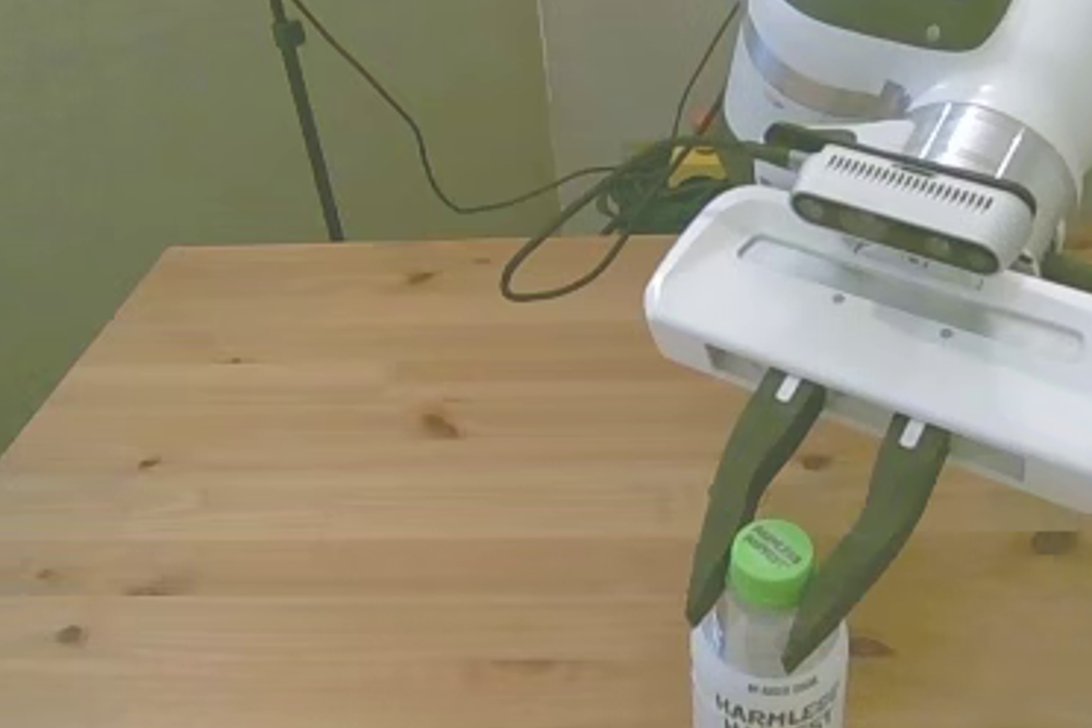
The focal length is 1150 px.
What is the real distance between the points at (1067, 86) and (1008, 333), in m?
0.115
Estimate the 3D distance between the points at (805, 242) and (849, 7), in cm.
9.9
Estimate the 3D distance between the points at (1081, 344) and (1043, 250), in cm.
4.8
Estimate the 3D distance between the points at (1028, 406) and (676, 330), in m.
0.145
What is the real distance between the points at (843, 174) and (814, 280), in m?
0.046
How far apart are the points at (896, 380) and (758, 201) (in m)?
0.104
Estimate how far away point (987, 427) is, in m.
0.411
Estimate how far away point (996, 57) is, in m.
0.478
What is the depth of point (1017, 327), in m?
0.434
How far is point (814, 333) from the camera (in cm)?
44.8
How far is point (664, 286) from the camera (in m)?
0.476
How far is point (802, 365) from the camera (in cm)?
44.5
